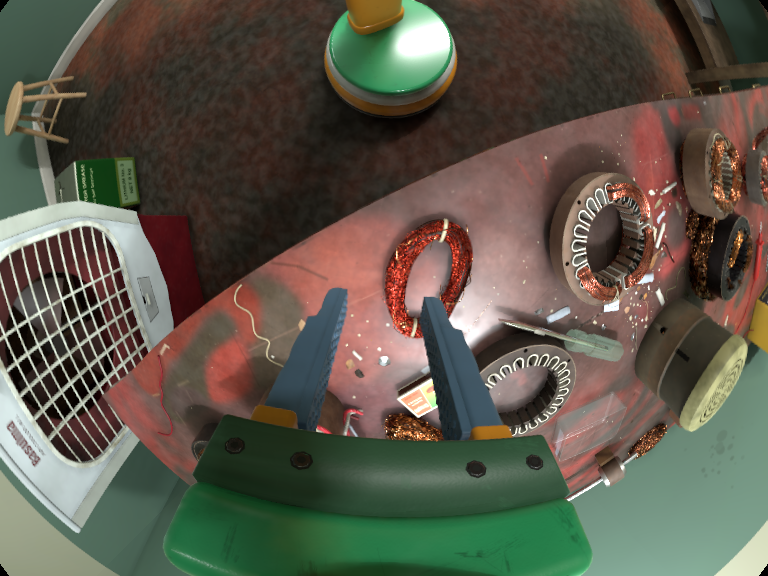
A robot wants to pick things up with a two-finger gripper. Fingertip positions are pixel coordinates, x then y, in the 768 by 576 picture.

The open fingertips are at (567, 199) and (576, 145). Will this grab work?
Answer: No

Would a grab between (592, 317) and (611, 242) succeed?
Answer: Yes

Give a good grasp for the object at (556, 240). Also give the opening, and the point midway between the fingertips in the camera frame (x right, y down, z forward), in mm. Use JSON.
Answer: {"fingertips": [[604, 213], [614, 163]], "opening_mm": 51, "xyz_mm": [214, -94, 198]}

